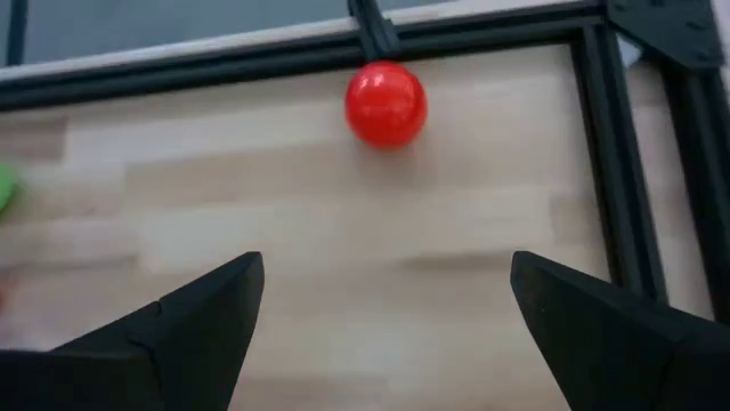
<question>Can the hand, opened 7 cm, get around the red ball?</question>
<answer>yes</answer>
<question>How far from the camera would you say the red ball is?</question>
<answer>The red ball sits about 22.8 cm away.</answer>
